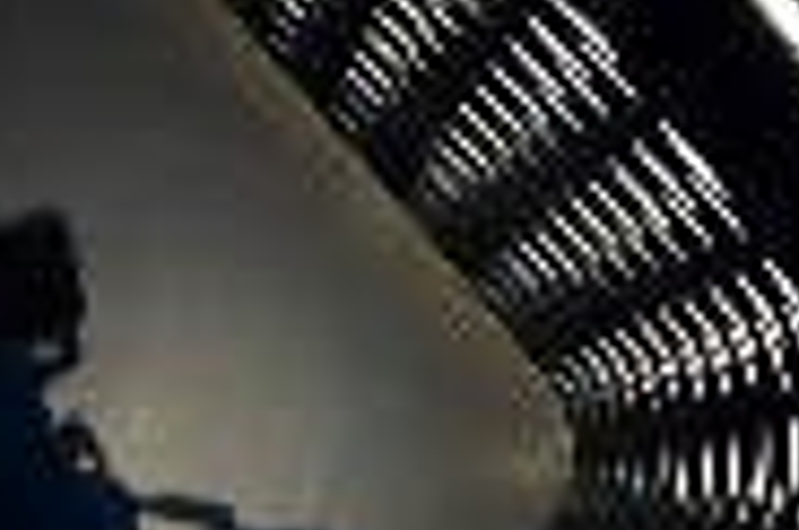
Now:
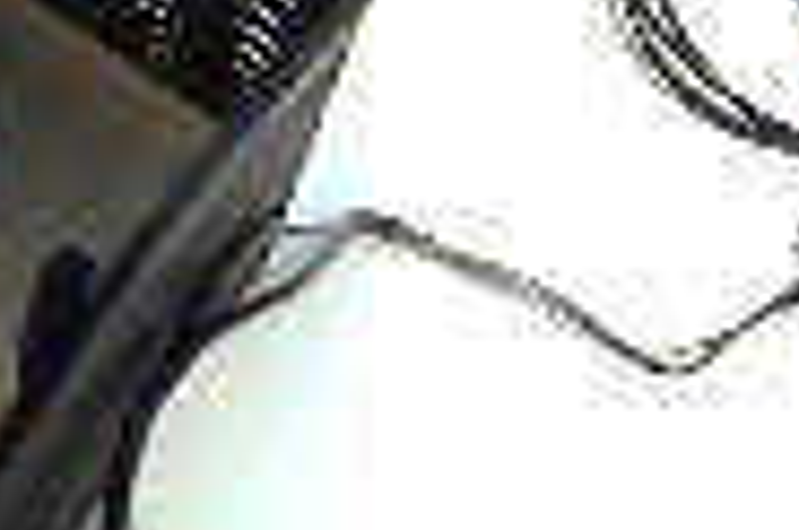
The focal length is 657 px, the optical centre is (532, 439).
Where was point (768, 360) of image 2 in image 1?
out of view
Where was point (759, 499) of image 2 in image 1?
out of view
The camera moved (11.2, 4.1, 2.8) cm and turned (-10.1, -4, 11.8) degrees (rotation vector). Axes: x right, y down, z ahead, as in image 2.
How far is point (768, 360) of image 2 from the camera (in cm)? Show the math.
In image 1: out of view, so can't triangulate
Depth by eye ≈ 27.1 cm
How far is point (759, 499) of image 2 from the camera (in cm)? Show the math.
In image 1: out of view, so can't triangulate
Depth by eye ≈ 26.0 cm
